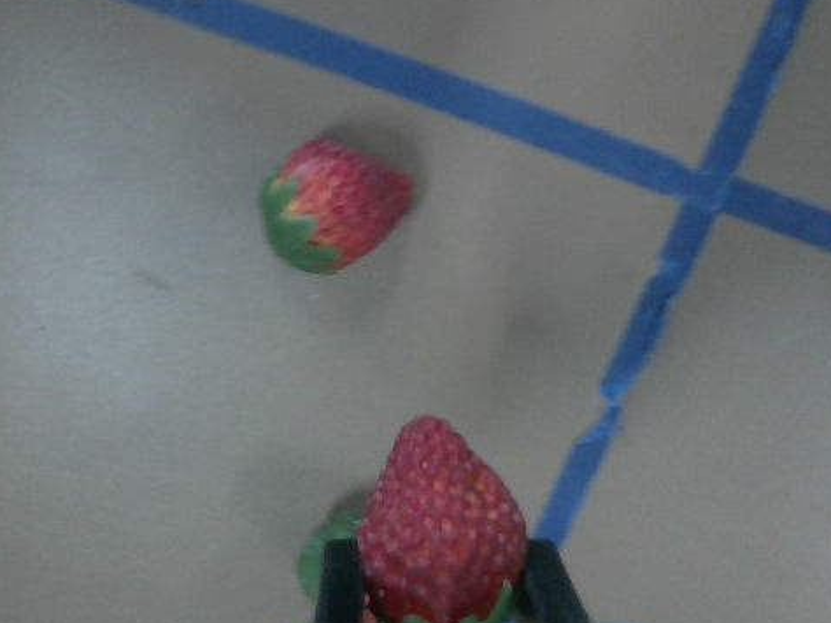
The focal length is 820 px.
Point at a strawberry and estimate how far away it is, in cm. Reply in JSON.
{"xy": [333, 200], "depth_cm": 18.4}
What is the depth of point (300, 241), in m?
0.185
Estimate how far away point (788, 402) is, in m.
0.224
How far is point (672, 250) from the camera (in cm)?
21.3
